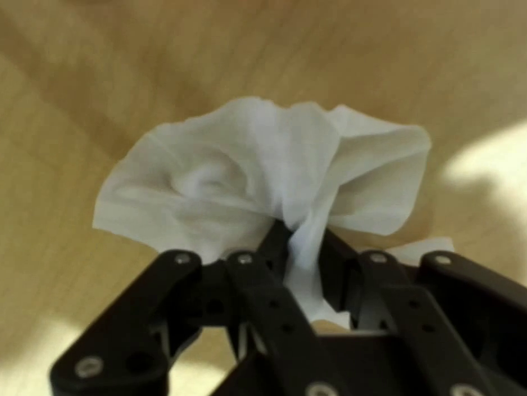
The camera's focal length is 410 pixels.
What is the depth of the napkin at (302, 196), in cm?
15.9
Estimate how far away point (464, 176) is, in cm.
15.5
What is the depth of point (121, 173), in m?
0.15
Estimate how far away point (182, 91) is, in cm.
14.1
